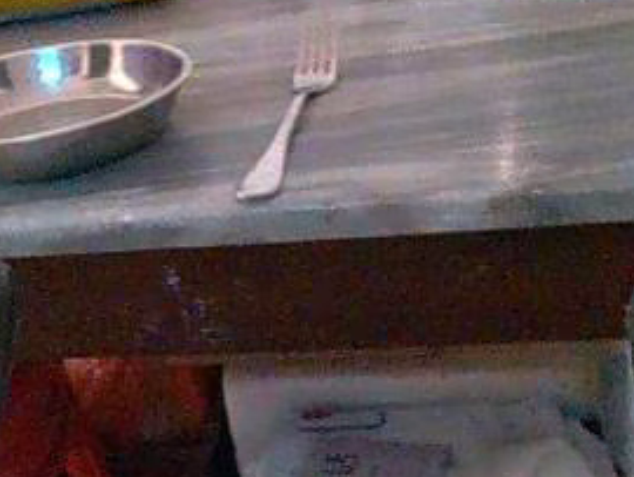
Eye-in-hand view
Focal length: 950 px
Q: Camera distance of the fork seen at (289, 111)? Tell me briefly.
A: Close to 47.1 cm.
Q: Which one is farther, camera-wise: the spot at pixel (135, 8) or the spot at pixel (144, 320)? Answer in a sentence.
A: I'd go with the spot at pixel (135, 8).
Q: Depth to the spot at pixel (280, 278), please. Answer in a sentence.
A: It's 41.2 cm away.
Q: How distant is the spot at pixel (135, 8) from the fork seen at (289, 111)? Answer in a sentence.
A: It comes to 30.8 cm.
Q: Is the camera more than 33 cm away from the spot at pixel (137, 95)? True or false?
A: True.
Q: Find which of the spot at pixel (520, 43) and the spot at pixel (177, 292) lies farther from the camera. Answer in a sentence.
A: The spot at pixel (520, 43) is more distant.
